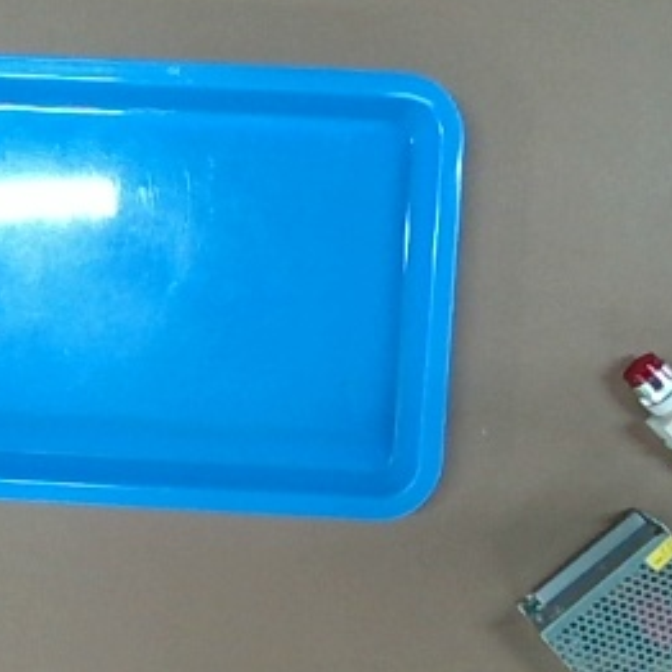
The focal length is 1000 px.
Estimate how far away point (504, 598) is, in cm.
63.4
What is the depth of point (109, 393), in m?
0.626
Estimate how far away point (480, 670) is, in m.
0.638
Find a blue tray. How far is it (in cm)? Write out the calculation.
Location: (173, 293)
Opposite edges: (163, 506), (182, 65)
Size in the image = √((182 - 163)² + (506 - 65)²) = 441 px
Actual size ≈ 26.2 cm
Depth = focal length · actual size / size in the image = 1000 · 26.2 / 441 = 59.4 cm
